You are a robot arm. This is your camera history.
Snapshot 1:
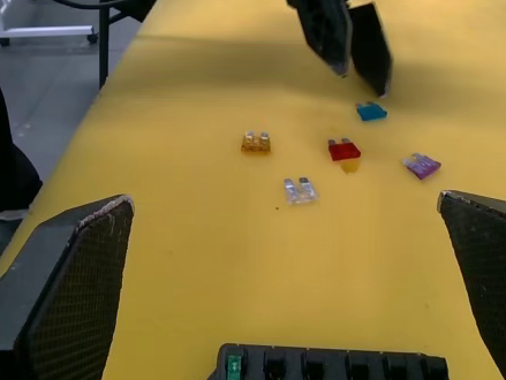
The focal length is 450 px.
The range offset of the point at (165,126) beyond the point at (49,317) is 24.7cm.
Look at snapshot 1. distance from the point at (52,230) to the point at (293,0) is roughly 28.8cm
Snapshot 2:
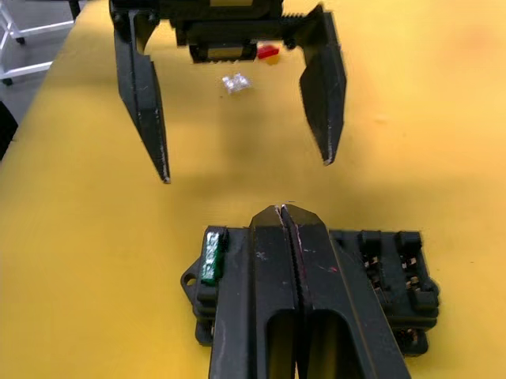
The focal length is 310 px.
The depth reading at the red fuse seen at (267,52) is 24.1cm.
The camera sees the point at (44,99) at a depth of 22.9cm.
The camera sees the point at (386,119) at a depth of 20.8cm.
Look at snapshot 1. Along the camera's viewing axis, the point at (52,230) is 7.3cm out.
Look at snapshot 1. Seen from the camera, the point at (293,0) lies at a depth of 31.6cm.
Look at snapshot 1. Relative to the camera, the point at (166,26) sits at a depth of 40.2cm.
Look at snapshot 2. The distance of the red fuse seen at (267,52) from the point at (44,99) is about 17.4cm.
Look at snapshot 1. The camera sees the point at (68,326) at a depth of 6.8cm.
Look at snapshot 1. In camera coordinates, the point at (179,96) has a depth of 33.0cm.
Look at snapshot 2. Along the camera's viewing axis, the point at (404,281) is 12.0cm out.
